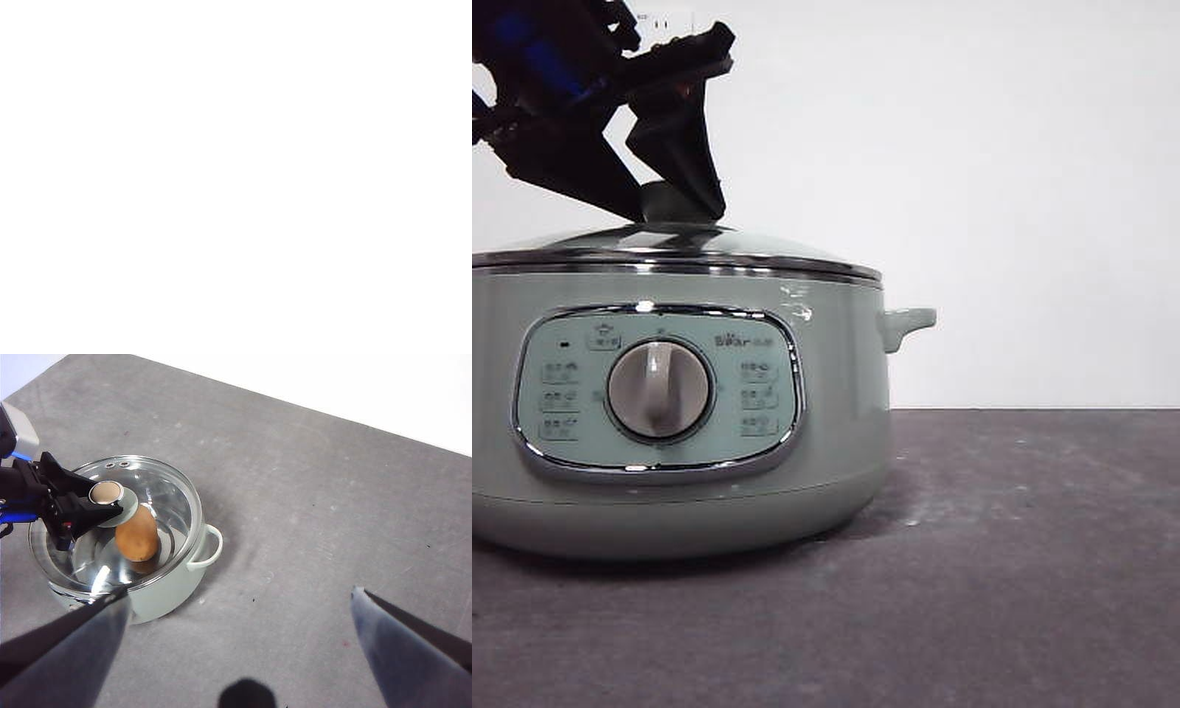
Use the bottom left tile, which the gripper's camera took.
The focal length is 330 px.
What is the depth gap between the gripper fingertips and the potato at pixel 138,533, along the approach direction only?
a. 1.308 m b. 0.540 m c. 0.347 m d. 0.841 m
c.
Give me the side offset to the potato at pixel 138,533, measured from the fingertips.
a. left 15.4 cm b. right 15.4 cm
a.
